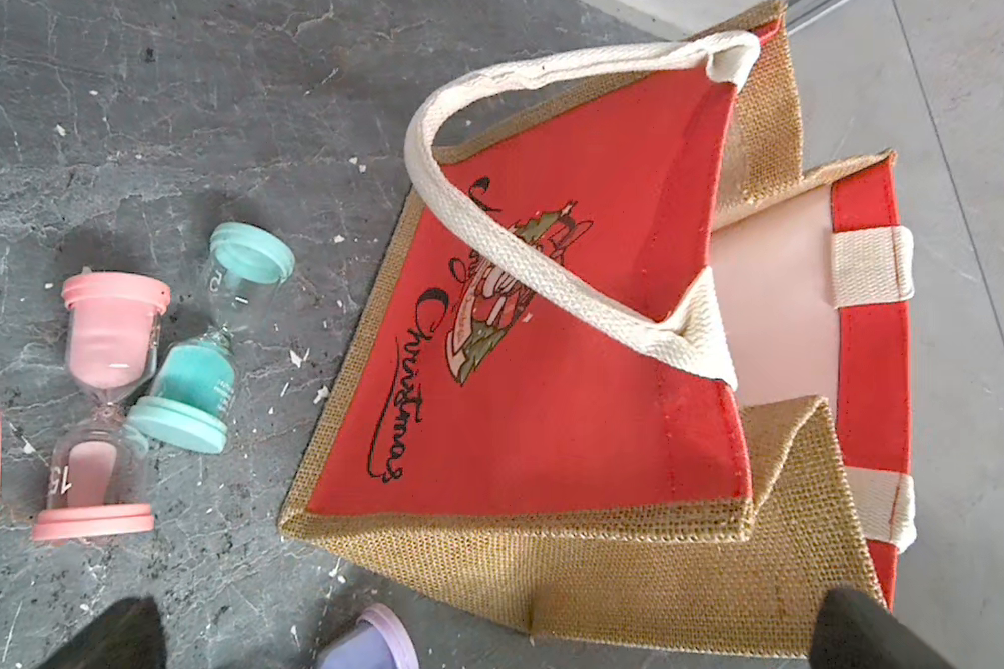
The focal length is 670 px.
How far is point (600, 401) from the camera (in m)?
0.25
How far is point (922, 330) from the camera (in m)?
0.65
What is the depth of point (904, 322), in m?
0.32
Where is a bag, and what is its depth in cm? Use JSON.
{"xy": [540, 464], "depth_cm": 25.7}
